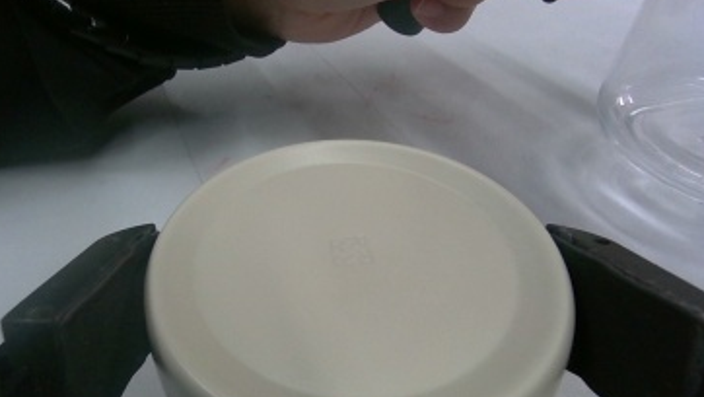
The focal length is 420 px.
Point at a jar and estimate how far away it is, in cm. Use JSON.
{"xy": [669, 94], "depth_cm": 20.3}
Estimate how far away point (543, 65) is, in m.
0.229
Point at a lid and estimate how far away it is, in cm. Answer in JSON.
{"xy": [360, 287], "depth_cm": 7.3}
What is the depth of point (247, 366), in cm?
6.3
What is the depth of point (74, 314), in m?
0.061
